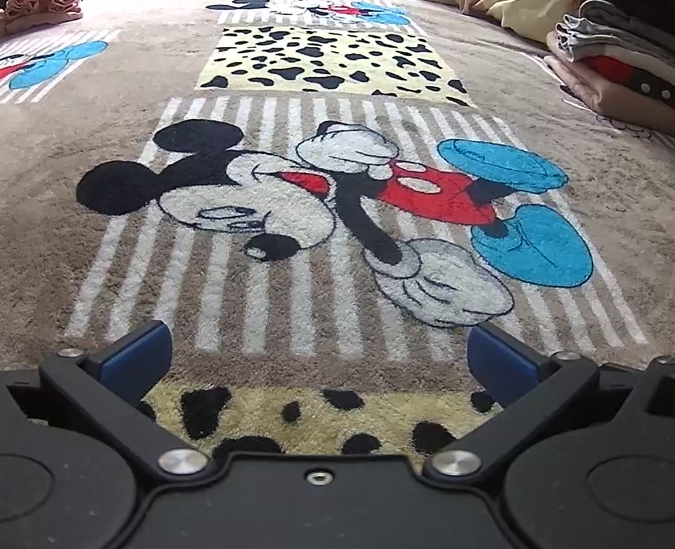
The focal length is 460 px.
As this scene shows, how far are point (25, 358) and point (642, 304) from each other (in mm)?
368

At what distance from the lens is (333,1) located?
0.797 meters

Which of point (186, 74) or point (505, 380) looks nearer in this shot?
point (505, 380)

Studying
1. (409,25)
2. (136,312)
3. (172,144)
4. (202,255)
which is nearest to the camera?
(136,312)

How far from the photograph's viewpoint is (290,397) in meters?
0.201

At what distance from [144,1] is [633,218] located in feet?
3.012

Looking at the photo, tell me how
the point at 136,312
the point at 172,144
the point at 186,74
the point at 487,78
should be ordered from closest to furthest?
1. the point at 136,312
2. the point at 172,144
3. the point at 186,74
4. the point at 487,78

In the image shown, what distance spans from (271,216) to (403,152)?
0.447ft

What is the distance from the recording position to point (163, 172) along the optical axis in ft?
1.029

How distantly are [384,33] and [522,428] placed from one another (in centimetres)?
69.0

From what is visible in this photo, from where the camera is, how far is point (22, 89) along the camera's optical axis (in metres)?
0.417

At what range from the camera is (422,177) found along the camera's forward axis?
13.31 inches

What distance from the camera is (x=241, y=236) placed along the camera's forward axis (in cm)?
27.2

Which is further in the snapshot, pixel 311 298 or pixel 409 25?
pixel 409 25

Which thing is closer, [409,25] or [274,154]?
[274,154]

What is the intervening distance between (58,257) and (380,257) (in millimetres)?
193

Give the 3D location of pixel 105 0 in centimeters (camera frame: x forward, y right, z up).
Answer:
(78.7, -50.9, 58.6)

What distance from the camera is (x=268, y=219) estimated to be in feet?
0.937

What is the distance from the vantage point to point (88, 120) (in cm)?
36.8

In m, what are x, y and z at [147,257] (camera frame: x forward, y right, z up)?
(0.251, -0.109, 0.008)

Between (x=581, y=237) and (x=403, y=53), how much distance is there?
0.378 metres

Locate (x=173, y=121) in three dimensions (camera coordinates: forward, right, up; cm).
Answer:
(37.4, -14.5, 13.3)

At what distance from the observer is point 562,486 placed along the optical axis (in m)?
0.055
